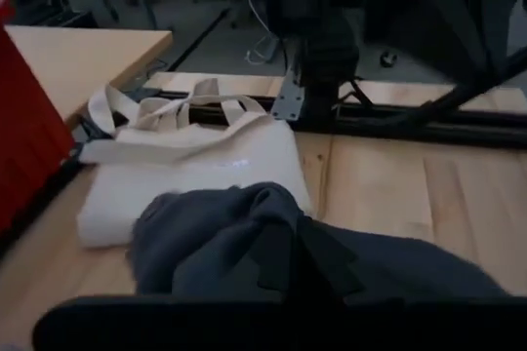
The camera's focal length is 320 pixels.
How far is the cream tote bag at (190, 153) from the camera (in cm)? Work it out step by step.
Actual span ≈ 28.7 cm
Endpoints: (99, 168), (293, 137)
Span in pixels = √((293 - 99)² + (168 - 137)²) = 196 px
Distance = focal length × actual span / span in pixels = 320 × 28.7 / 196 = 46.9 cm
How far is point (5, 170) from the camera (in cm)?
37.9
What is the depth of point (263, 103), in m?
0.59
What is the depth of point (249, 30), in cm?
332.6
